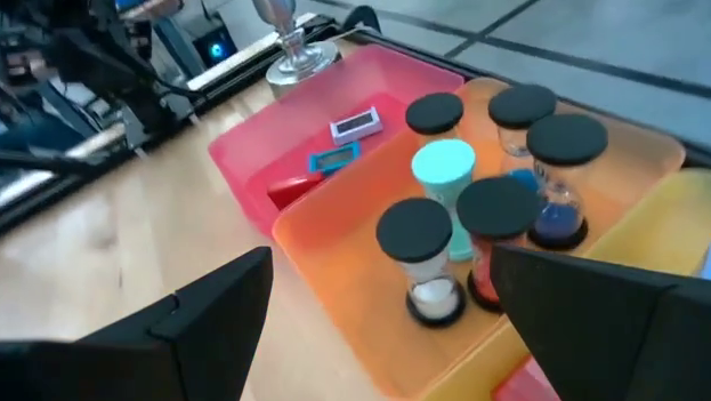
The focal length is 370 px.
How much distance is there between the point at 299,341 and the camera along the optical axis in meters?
0.312

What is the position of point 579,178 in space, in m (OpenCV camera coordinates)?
(0.148, -0.014, 0.245)

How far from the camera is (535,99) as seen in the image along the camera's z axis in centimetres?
26.9

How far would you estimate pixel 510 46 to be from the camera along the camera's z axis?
2051mm

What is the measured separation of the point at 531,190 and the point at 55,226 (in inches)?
26.43

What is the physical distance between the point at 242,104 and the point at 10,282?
1.386 ft

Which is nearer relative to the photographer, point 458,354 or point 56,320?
point 458,354

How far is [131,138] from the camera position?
2.088ft

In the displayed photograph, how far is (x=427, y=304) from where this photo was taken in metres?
0.270

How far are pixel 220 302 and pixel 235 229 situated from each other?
0.376m

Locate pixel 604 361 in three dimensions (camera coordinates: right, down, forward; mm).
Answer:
(45, 29, 67)

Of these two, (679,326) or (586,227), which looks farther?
(586,227)

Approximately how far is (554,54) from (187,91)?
1869 mm

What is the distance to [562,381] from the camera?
0.259ft

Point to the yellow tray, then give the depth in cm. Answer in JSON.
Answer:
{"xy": [672, 224], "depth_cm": 25.5}

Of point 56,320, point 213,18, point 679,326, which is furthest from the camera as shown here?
point 213,18

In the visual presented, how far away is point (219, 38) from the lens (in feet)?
8.144

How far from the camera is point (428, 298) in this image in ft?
0.871
